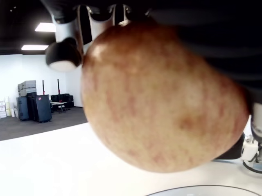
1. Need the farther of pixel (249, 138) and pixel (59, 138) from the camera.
pixel (59, 138)
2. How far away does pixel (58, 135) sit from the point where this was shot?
56.5 cm
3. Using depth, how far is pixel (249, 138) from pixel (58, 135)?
57.7 cm
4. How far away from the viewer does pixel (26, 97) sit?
439.5 cm
